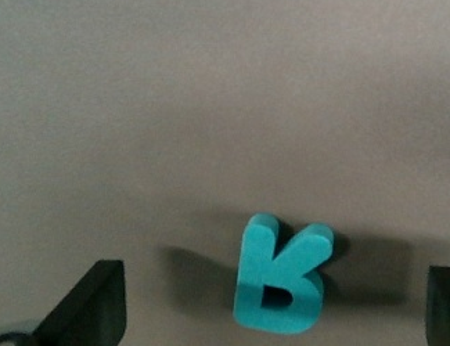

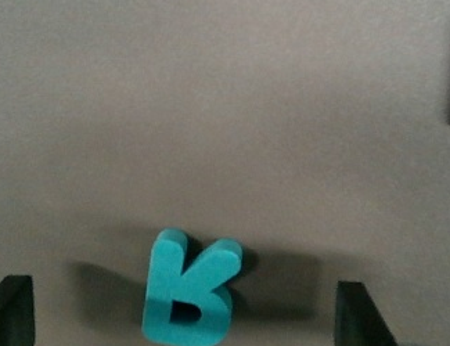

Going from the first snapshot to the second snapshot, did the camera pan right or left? right
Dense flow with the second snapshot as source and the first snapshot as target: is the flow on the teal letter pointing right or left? right
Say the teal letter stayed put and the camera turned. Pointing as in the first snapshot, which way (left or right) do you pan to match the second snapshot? right
